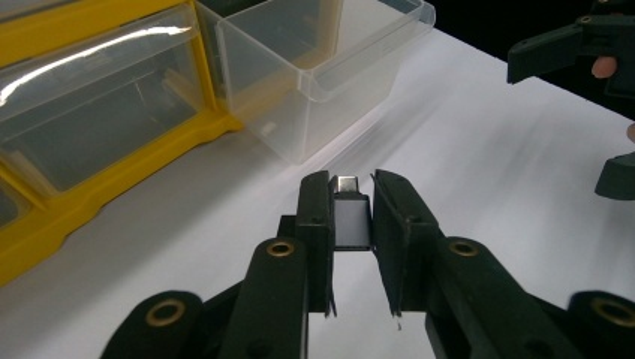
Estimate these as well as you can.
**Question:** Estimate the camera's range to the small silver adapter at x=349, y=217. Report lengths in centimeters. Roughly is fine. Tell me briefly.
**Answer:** It's about 9 centimeters away.

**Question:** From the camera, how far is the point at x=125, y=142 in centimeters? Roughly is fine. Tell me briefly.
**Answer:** Somewhere near 21 centimeters.

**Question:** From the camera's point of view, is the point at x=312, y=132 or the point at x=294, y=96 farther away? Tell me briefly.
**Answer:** the point at x=312, y=132

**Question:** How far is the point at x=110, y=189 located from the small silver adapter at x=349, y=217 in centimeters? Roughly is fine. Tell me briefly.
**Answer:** Looks like 18 centimeters.

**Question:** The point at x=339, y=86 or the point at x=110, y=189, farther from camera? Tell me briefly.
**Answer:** The point at x=110, y=189 is the more distant one.

